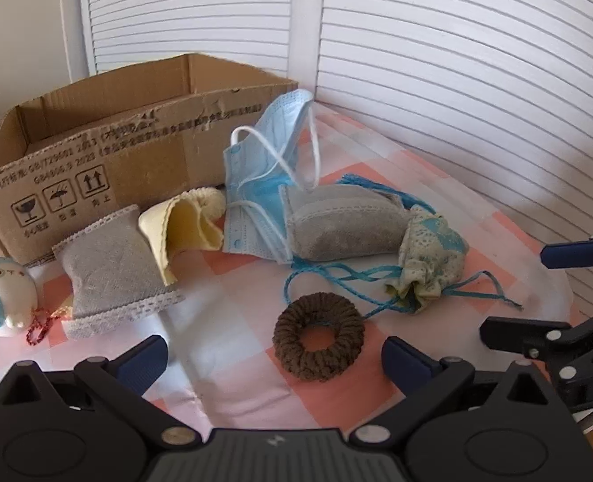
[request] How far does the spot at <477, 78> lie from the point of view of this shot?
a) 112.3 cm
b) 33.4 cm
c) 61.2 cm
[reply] b
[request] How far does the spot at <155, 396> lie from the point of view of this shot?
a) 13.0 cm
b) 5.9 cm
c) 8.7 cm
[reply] a
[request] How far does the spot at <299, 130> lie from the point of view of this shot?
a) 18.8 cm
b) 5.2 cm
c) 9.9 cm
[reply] a
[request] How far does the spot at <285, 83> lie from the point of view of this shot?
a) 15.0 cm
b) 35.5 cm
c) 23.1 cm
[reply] c
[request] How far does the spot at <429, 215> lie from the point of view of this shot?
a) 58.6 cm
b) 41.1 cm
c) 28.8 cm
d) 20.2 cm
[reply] d
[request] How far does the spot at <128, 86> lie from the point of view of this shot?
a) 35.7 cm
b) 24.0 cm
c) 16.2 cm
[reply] a
